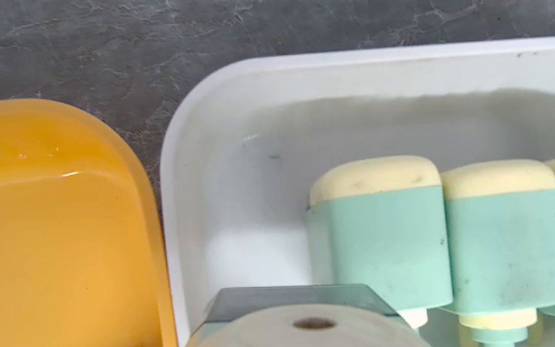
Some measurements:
less depth (point (216, 123) vs point (116, 127)): point (216, 123)
closer to viewer point (470, 172) vs point (146, 49): point (470, 172)
3D dist point (470, 172) to point (116, 127) (centimetres): 19.4
